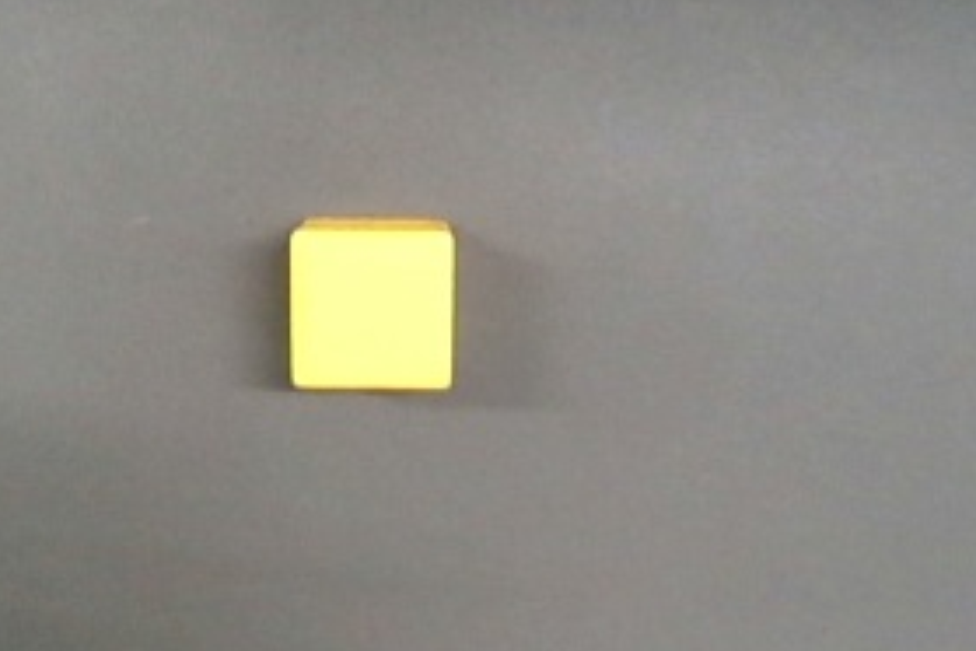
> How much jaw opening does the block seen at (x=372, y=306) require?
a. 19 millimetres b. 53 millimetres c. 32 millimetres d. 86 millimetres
b.
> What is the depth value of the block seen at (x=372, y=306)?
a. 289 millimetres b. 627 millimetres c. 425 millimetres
c.
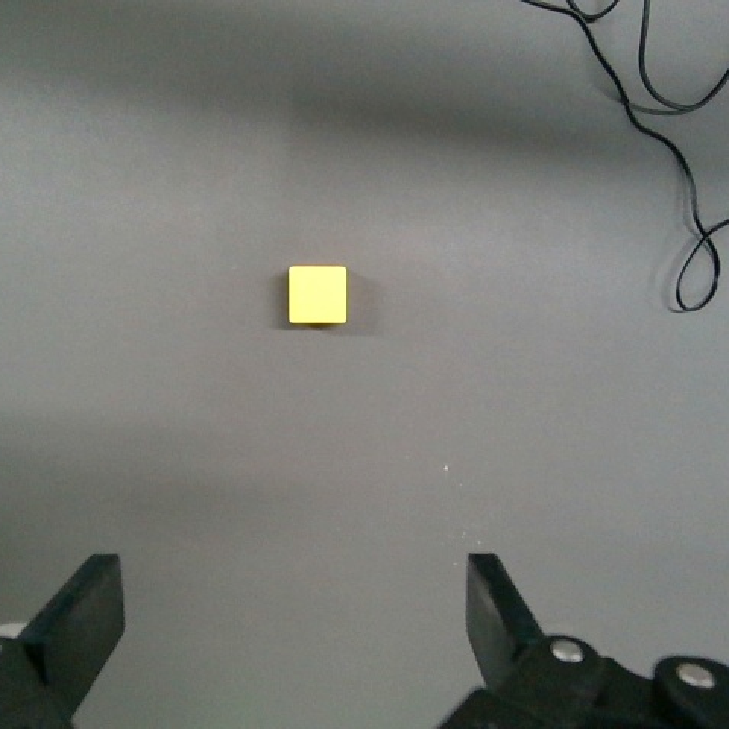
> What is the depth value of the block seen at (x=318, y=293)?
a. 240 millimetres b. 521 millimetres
b.
